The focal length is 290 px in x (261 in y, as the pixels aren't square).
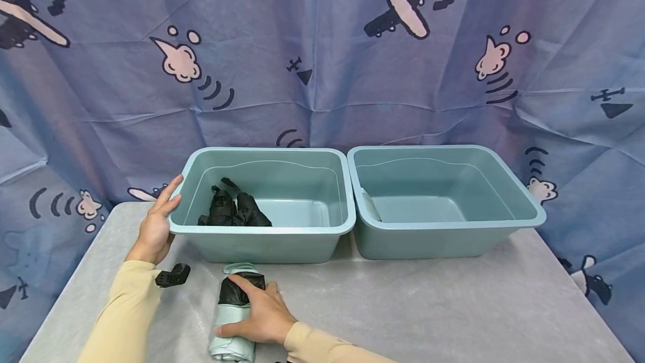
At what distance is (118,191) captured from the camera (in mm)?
681

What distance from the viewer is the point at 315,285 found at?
574 millimetres

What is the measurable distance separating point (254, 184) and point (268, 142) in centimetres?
11.8

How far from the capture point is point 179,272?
17.82 inches

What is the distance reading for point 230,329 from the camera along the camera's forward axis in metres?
0.443

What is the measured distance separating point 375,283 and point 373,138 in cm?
33.7

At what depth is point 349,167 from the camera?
570 mm

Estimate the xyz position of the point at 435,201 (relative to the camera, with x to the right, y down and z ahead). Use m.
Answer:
(0.290, 0.056, 0.753)

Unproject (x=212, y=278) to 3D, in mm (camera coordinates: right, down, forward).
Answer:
(-220, 215, 566)

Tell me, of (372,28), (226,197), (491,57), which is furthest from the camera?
(226,197)

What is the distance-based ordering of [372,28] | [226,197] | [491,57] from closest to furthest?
1. [372,28]
2. [491,57]
3. [226,197]

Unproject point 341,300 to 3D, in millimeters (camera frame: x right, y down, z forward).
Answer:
(36, 249, 552)

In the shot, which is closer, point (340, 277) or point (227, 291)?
point (227, 291)

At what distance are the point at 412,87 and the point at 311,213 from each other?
0.381 metres

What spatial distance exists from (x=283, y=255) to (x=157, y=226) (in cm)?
25.0

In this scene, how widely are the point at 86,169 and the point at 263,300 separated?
1.700 feet

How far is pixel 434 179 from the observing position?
743mm

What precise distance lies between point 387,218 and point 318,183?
215mm

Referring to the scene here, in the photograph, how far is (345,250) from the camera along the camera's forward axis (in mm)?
632

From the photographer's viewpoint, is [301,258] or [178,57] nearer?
[178,57]

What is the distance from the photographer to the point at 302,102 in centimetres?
57.7

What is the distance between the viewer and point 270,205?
705 millimetres
